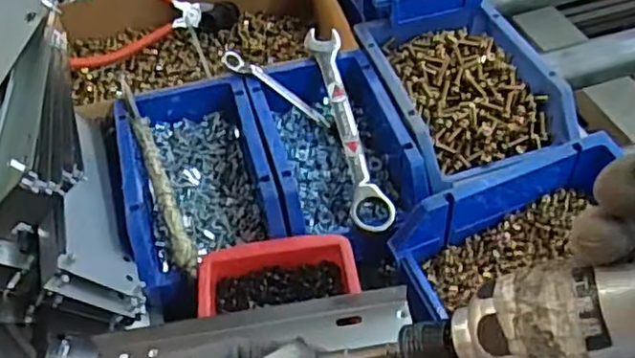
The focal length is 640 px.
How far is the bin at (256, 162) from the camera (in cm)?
47.5
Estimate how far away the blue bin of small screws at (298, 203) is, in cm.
48.4
